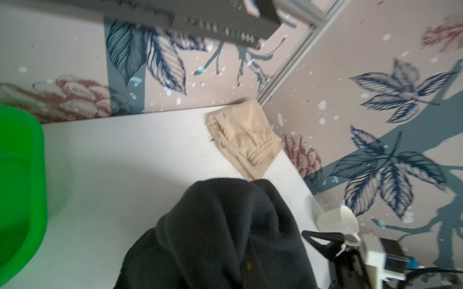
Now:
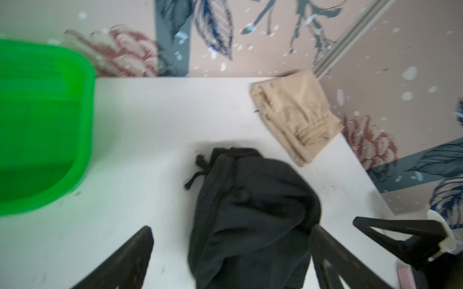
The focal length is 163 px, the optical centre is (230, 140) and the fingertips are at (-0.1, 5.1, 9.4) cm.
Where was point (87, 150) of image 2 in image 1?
[44, 211]
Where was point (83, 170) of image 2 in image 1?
[44, 237]
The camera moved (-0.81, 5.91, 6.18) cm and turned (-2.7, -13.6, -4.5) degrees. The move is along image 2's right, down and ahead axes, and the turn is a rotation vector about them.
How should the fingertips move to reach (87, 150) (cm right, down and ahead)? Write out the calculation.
Match in image 1: (44, 211)
Lens distortion: small, but non-square pixels can throw off triangulation
Depth ≈ 23.2 cm
Right of the camera = (x - centre x) * depth / focal length = (87 - 230) * 23.2 / 163 = -20.4 cm
Down from the camera = (y - centre y) * depth / focal length = (150 - 140) * 23.2 / 163 = 1.4 cm
From the fingertips = (right, down, depth) - fingertips = (-20.4, 1.4, 23.2) - (-0.1, 5.1, 9.4) = (-20.3, -3.7, 13.8) cm
Would the fingertips close on that exact spot? no
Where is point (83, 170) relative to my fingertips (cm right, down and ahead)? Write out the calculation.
Match in image 1: (44, 237)
Lens distortion: small, but non-square pixels can throw off triangulation
Depth ≈ 22.3 cm
Right of the camera ≈ -20.2 cm
Down from the camera ≈ 3.8 cm
From the fingertips = (right, down, depth) - fingertips = (-20.2, 3.8, 22.3) - (-0.1, 5.1, 9.4) = (-20.1, -1.3, 12.9) cm
Would the fingertips close on that exact spot? no
